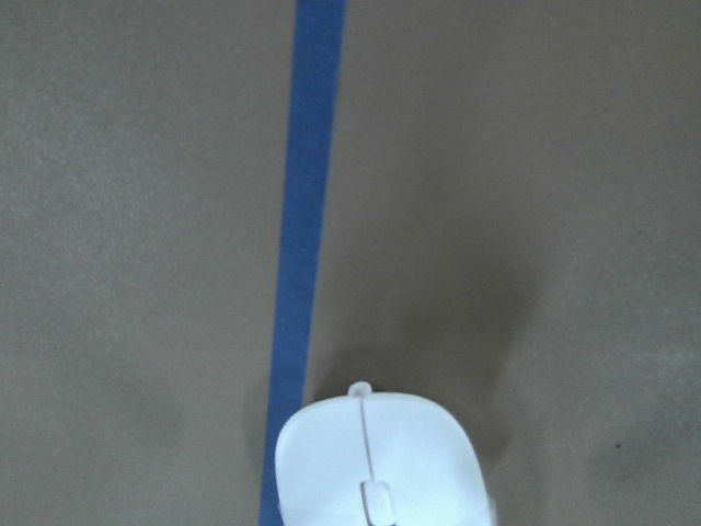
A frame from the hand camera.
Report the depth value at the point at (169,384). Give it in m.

0.156 m

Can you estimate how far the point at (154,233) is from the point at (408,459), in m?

0.090 m

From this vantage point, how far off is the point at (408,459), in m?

0.137 m

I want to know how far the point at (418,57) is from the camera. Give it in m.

0.109 m

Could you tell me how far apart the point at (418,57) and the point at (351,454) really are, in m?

0.101 m

